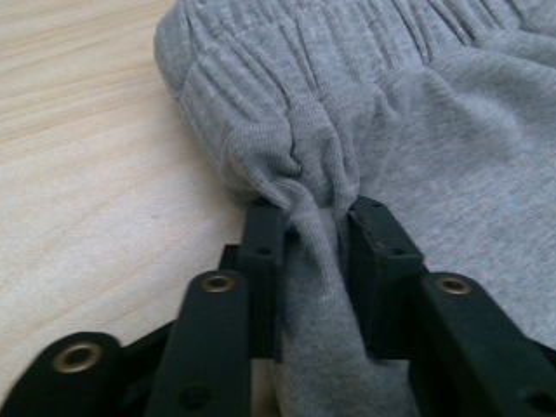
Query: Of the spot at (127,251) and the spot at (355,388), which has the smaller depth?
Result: spot at (355,388)
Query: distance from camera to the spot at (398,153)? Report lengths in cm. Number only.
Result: 11.3
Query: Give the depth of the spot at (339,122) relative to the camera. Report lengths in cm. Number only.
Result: 10.0
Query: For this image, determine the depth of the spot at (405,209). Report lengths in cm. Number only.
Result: 10.6
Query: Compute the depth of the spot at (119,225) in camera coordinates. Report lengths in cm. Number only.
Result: 11.1
